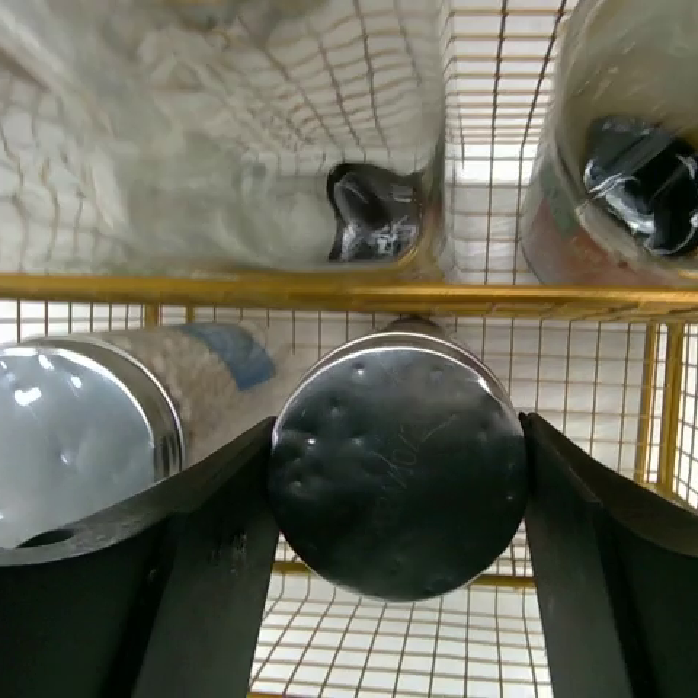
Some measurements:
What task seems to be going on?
A gripper seems to be picking up or placing a round-topped container in a wire rack.
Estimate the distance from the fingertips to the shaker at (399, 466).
About 2.9 cm.
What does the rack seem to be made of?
Gold-coloured metal wire
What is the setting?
It is a gold-coloured wire rack with a grid mesh, holding several containers.
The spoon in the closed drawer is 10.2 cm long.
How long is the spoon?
10.2 cm
